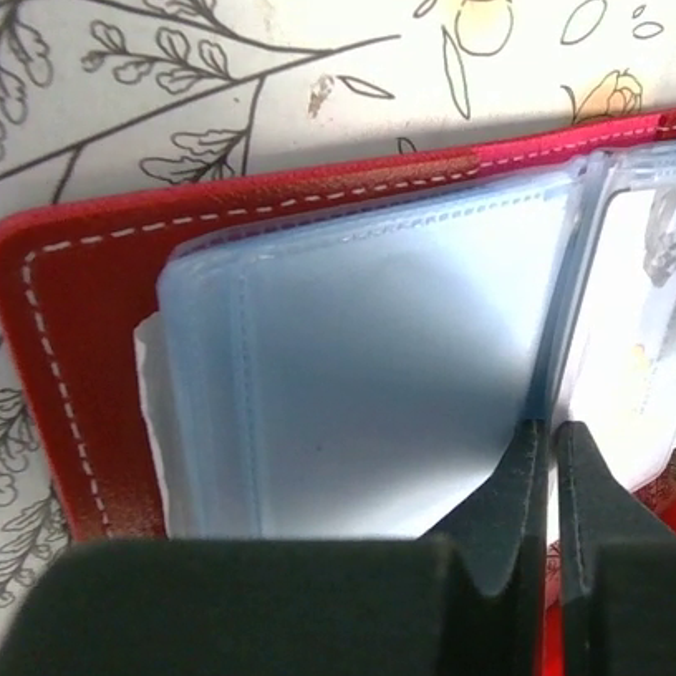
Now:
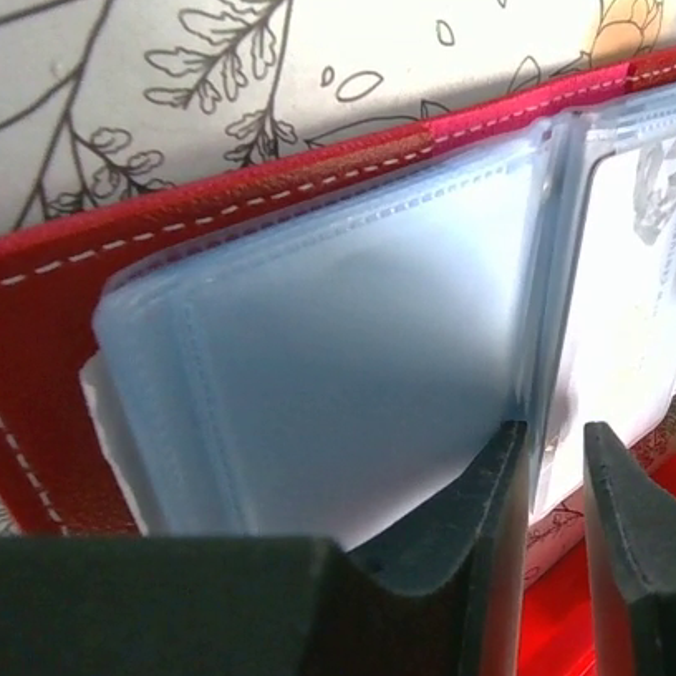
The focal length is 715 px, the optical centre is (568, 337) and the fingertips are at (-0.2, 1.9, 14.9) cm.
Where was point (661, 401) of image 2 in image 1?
[662, 455]
